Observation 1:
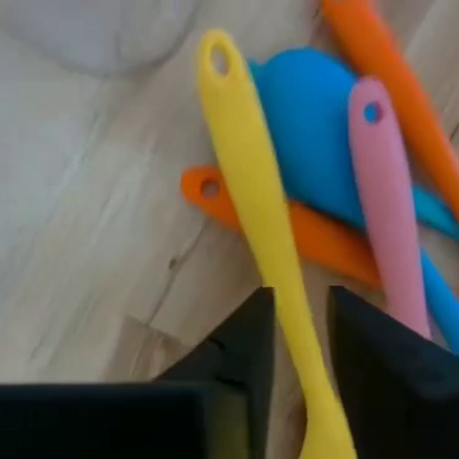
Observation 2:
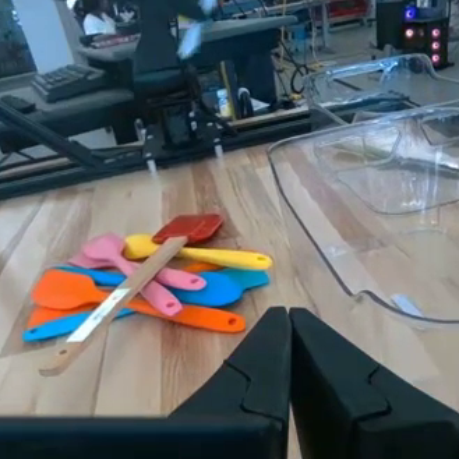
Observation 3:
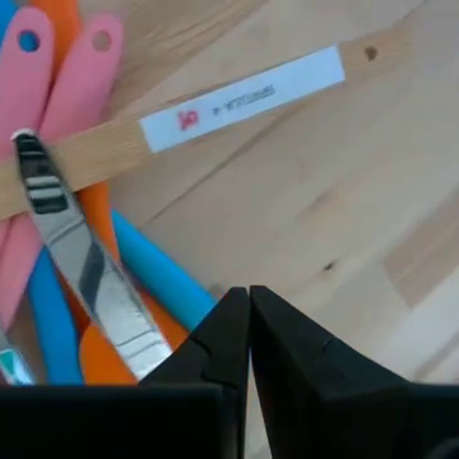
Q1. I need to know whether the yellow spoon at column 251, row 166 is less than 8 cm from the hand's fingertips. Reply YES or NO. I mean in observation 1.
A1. YES

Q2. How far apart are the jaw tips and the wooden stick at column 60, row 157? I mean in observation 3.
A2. about 8.1 cm

